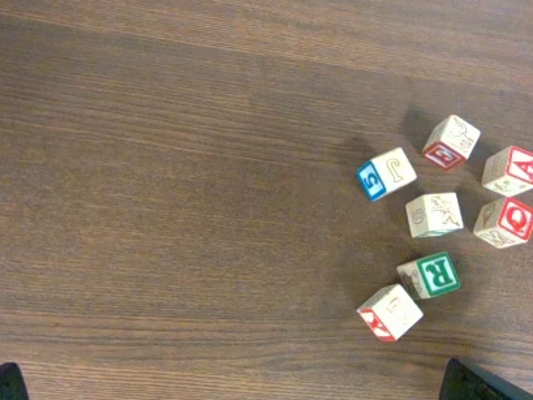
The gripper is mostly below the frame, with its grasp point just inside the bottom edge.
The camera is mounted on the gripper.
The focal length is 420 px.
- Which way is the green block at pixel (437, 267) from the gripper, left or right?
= right
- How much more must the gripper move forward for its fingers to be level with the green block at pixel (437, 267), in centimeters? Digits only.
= 21.5
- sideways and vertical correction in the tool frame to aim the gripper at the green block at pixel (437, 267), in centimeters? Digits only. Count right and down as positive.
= 15.7, 9.6
